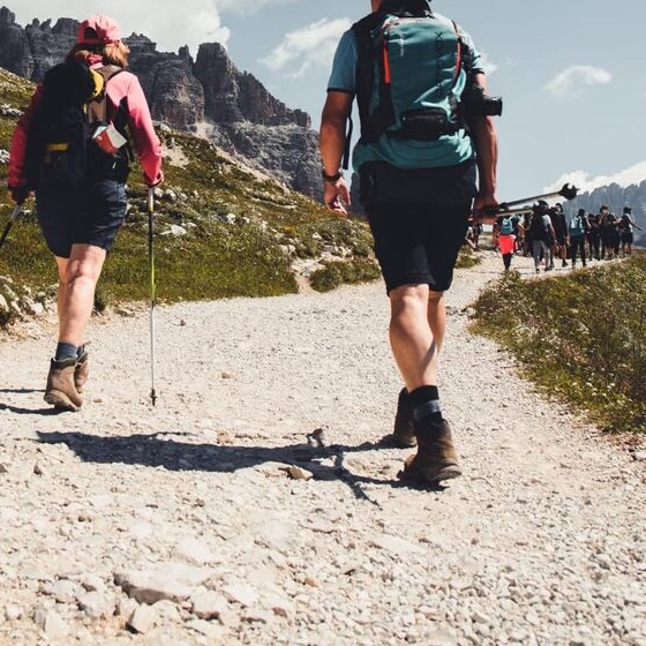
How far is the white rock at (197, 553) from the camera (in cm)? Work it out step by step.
Edge pixels: (174, 546), (216, 560)
Actual size: about 20.2 cm
Size in pixels = sqrt((216 - 174)^2 + (560 - 546)^2) = 44 px
Focal length: about 690 px
Distance = focal length * actual size / size in pixels = 690 * 20.2 / 44 = 316.8 cm
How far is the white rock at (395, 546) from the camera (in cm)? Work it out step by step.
Edge pixels: (372, 538), (417, 553)
Actual size: about 23.8 cm
Size in pixels = sqrt((417 - 372)^2 + (553 - 538)^2) = 47 px
Distance = focal length * actual size / size in pixels = 690 * 23.8 / 47 = 349.4 cm
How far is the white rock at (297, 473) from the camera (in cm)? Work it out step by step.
Edge pixels: (285, 469), (312, 478)
Actual size: about 18.5 cm
Size in pixels = sqrt((312 - 285)^2 + (478 - 469)^2) = 28 px
Distance = focal length * actual size / size in pixels = 690 * 18.5 / 28 = 455.9 cm
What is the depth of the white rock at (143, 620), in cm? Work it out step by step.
Edge pixels: (126, 622), (155, 622)
Actual size: about 11.3 cm
Size in pixels = 155 - 126 = 29 px
Distance = focal length * actual size / size in pixels = 690 * 11.3 / 29 = 268.9 cm
